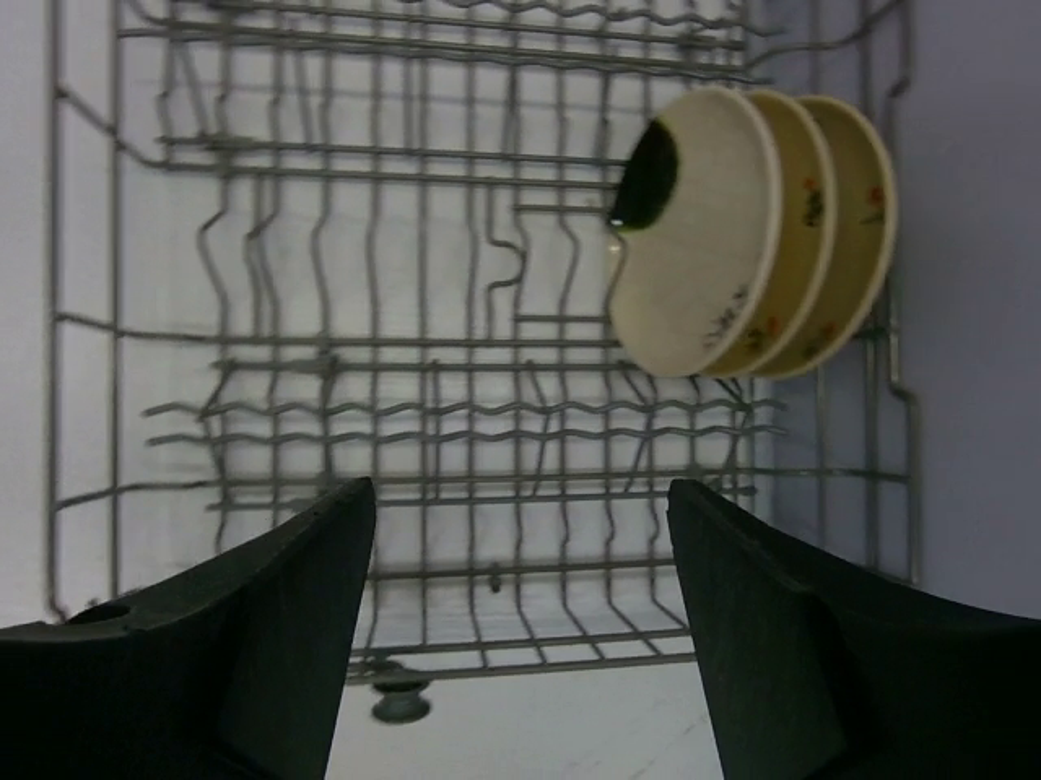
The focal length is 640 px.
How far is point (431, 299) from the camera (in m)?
0.392
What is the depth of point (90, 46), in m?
0.364
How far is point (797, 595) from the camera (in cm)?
7.9
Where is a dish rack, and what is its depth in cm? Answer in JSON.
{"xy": [327, 264], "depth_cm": 38.3}
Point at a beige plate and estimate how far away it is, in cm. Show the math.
Pixel: (866, 179)
Edge pixels: (816, 367), (857, 113)
Span in the image = √((857 − 816)² + (367 − 113)²) = 257 px
Actual span ≈ 12.1 cm
Depth = focal length × actual span ÷ span in the image = 640 × 12.1 ÷ 257 = 30.1 cm
